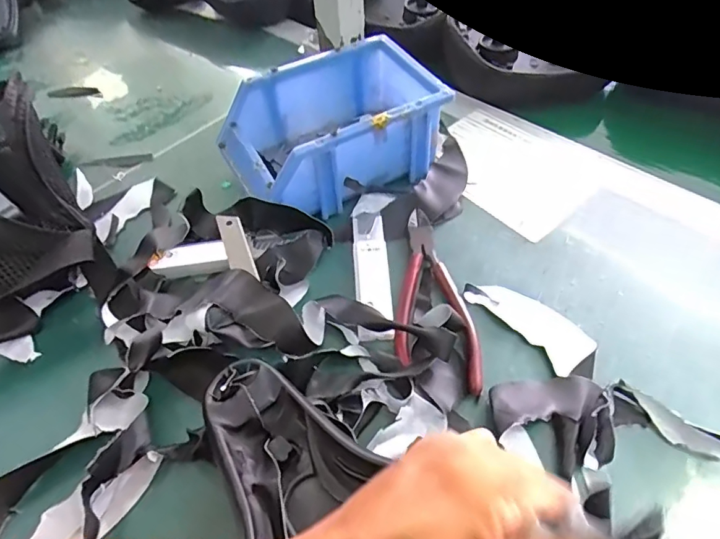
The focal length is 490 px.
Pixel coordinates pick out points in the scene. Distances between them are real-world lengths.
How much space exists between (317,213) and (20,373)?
9.75 inches

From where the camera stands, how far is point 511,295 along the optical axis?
0.36 metres

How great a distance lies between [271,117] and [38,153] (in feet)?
0.63

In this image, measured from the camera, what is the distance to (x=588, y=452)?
0.28 m

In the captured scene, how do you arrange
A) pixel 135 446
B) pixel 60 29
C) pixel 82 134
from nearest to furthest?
pixel 135 446, pixel 82 134, pixel 60 29

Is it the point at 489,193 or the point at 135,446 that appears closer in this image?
the point at 135,446

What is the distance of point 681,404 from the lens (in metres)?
0.30

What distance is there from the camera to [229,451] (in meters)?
0.26

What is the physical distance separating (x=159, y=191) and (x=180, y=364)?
0.657 ft

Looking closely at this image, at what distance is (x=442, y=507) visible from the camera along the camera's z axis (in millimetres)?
153

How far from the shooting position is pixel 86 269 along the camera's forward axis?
15.26 inches

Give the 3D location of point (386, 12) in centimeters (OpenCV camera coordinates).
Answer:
(3.4, -32.3, 61.6)

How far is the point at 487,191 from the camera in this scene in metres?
0.43

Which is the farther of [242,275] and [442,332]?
[242,275]

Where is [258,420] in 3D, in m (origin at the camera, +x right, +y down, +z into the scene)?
(-0.056, 0.083, 0.271)

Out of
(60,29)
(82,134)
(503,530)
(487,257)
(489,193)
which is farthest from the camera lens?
(60,29)

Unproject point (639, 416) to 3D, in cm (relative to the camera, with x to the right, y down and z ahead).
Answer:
(17.1, 9.0, 29.9)

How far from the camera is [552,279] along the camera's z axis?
1.218ft

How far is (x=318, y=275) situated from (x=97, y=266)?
0.18 meters

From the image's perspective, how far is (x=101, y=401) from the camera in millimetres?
312

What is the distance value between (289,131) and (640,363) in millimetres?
357

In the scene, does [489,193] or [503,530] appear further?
[489,193]

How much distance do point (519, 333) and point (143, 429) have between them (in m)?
0.25
